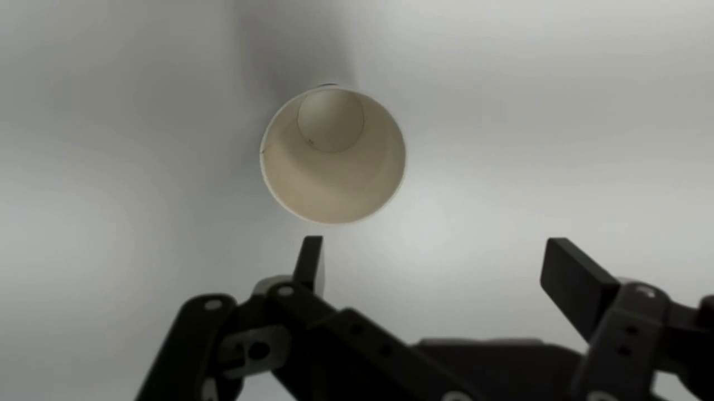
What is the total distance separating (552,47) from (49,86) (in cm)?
40.2

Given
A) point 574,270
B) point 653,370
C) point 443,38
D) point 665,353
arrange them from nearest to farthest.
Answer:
point 653,370 < point 665,353 < point 574,270 < point 443,38

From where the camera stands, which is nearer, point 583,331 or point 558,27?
point 583,331

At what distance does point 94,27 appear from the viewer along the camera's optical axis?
0.997 ft

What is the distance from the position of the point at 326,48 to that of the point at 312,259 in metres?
0.236

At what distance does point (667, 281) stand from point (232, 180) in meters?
0.469

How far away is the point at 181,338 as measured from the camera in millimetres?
95

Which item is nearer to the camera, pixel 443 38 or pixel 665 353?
pixel 665 353

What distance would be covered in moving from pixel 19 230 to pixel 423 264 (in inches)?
14.48

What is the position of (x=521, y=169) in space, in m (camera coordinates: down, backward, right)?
(-0.031, -0.381, 0.151)

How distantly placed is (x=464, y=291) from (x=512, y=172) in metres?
0.134

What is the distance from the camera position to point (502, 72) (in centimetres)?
34.5

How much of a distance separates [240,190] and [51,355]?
26.6 centimetres

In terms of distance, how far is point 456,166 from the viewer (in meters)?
0.373

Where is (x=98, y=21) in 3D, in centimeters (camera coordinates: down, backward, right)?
(-13.4, -30.3, -19.3)

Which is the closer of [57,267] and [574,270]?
[574,270]

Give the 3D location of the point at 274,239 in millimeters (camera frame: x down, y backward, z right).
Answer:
(35, -385, -80)

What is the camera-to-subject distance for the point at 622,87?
360mm

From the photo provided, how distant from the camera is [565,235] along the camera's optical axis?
413 mm

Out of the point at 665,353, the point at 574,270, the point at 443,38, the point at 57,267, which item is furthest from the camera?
the point at 57,267

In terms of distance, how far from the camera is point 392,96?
0.344 metres

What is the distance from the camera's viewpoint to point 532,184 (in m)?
0.387

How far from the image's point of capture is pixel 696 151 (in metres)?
0.389
